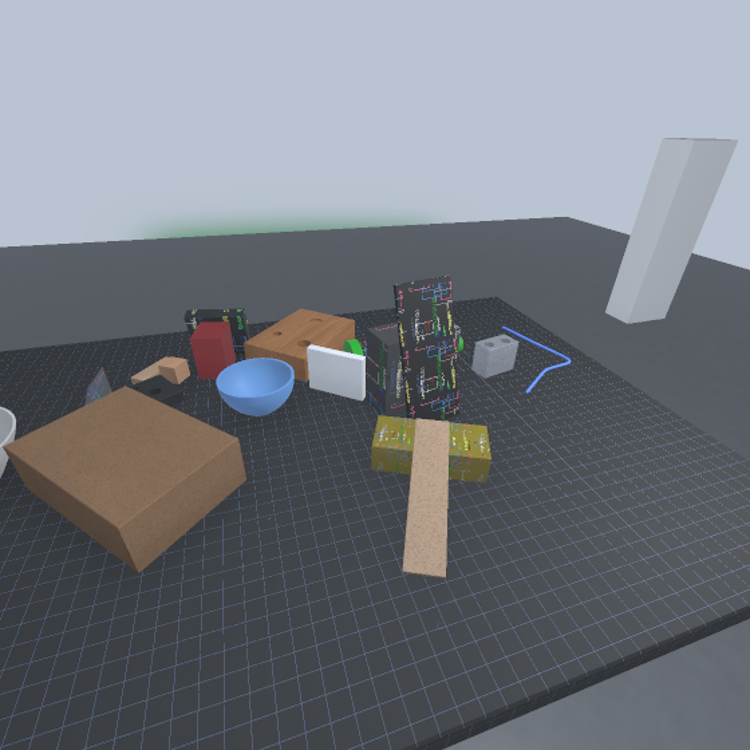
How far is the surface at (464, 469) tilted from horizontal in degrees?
90°

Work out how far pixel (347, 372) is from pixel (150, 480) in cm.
29.2 cm

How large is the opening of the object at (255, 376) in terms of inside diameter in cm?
9.8 cm

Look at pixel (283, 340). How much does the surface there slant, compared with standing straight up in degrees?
87°

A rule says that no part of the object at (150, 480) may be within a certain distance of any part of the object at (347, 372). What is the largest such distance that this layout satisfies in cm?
19.3 cm

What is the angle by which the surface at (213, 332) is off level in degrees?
2°

